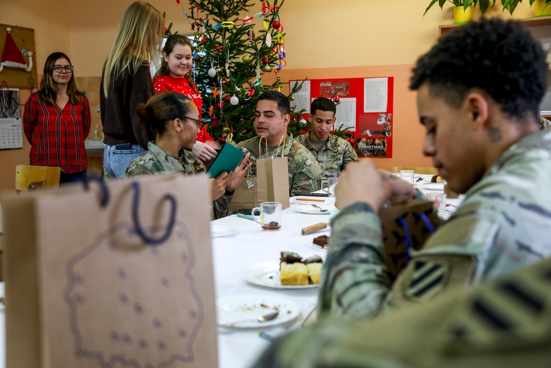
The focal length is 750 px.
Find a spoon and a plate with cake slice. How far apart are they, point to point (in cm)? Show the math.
Spoon: pixel (247, 320), depth ≈ 161.7 cm
Plate with cake slice: pixel (286, 272), depth ≈ 186.4 cm
Offset across the image ≈ 11.4 cm
Depth offset = 186.4 - 161.7 = 24.7 cm
Total distance = √(offset across the image² + depth offset²) = √(11.4² + 24.7²) = 27.2 cm
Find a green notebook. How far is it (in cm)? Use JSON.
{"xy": [226, 160], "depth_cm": 305.4}
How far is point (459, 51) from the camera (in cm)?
142.8
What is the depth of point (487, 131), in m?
1.444
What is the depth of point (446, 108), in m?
1.458
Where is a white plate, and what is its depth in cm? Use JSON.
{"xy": [254, 309], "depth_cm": 168.0}
